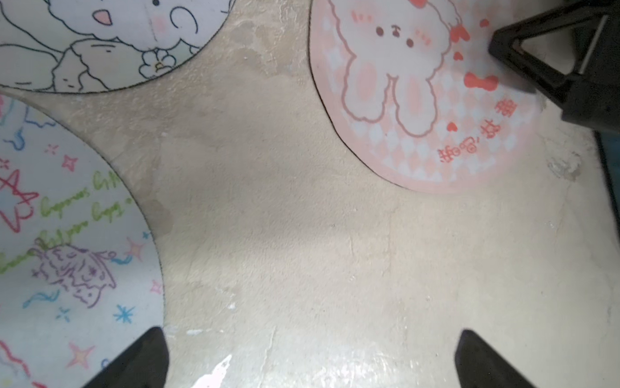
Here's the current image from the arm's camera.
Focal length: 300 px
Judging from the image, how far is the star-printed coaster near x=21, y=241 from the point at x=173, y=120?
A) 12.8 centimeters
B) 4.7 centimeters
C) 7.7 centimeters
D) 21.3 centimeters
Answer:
C)
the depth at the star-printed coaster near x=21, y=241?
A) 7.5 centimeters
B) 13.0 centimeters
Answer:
B)
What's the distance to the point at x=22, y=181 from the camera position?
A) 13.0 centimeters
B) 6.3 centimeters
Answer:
A)
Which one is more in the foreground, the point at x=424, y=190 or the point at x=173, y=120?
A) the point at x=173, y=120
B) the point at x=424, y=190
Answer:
A)
